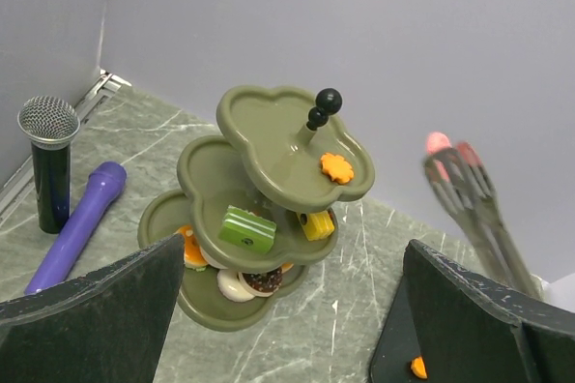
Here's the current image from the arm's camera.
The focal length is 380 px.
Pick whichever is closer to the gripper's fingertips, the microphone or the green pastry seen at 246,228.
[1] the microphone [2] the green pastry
2
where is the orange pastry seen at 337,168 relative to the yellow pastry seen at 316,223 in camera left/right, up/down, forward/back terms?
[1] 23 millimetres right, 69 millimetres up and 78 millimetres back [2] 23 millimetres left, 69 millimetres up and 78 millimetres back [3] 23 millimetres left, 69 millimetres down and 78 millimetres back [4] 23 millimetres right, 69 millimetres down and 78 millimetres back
1
